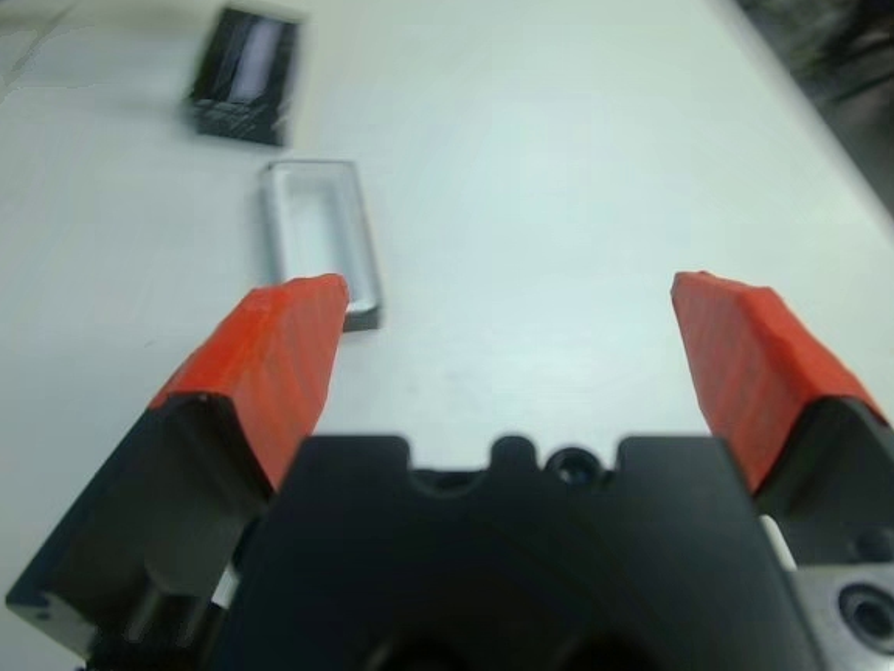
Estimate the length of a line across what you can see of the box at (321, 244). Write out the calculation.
Real size ≈ 5.1 cm
Edge pixels: (271, 254), (370, 236)
Size in the image = √((370 - 271)² + (254 - 236)²) = 101 px
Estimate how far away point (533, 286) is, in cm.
30.7
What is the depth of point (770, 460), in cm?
8.2
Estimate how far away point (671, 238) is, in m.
0.380
